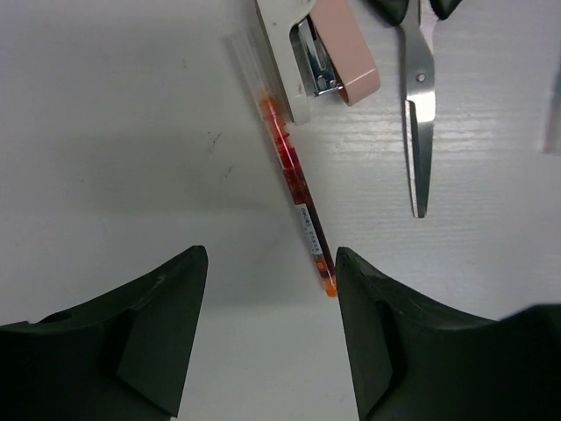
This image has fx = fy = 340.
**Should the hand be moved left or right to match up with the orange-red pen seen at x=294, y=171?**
right

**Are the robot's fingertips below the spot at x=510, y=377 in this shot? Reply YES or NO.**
NO

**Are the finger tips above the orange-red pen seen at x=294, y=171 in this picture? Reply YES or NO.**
NO

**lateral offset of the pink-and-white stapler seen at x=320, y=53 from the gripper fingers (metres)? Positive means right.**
0.022

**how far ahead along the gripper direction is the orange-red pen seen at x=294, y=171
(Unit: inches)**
1.6

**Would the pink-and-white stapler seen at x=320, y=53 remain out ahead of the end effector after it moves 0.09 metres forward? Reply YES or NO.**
NO

